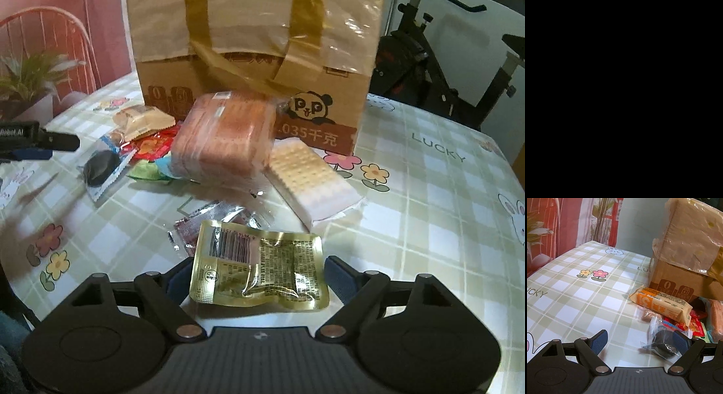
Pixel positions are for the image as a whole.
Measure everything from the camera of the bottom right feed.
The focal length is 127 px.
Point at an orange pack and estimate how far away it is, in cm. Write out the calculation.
Pixel: (662, 304)
Edges: (636, 290), (691, 317)
Size in the image = √((691 − 636)² + (317 − 290)²) = 61 px
Real size ≈ 11.6 cm
Depth = focal length × real size / size in the image = 127 × 11.6 / 61 = 24.2 cm
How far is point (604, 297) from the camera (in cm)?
24.9
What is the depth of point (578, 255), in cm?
36.8
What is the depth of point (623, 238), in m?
1.094
